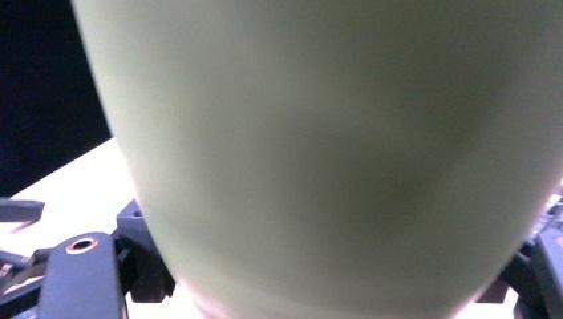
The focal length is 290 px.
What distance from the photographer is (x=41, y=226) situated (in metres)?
0.340

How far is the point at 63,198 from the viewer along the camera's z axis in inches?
14.78

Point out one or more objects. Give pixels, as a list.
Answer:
- pale green bottle (332,152)

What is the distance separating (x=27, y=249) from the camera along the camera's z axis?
0.313 meters
